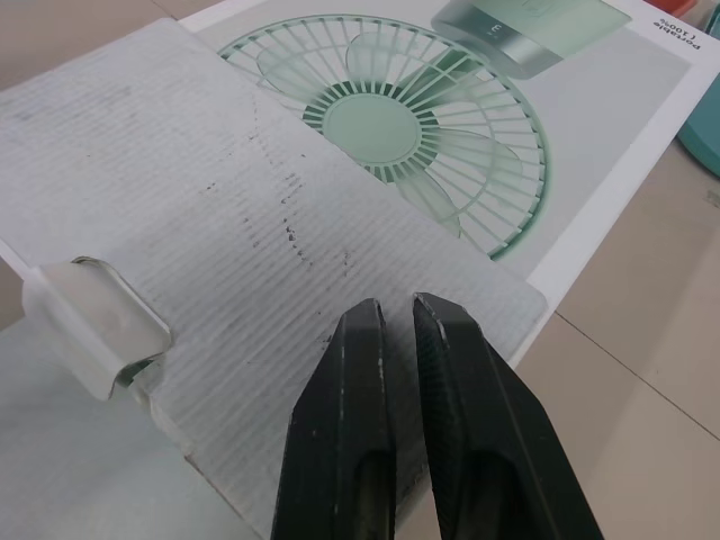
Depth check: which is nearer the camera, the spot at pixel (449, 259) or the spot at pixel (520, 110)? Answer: The spot at pixel (449, 259) is the nearer one.
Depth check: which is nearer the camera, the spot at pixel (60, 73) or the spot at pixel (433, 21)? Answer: The spot at pixel (60, 73) is the nearer one.
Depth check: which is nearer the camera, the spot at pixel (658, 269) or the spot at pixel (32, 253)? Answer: The spot at pixel (32, 253) is the nearer one.
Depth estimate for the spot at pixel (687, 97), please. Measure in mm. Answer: I'd say 161 millimeters.
